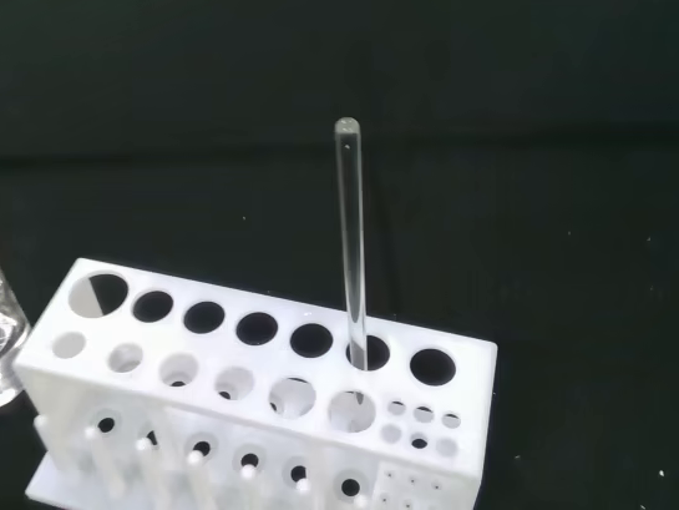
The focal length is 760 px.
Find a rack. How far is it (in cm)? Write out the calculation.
Pixel: (267, 410)
Edges: (17, 377), (487, 431)
Size in pixels = sqrt((487 - 17)^2 + (431 - 377)^2) = 473 px
Actual size: about 22.8 cm
Depth = focal length * actual size / size in pixels = 760 * 22.8 / 473 = 36.6 cm
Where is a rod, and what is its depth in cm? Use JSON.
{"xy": [351, 242], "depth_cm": 28.7}
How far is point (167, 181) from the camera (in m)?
0.581
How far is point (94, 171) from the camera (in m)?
0.592
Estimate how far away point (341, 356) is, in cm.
36.6
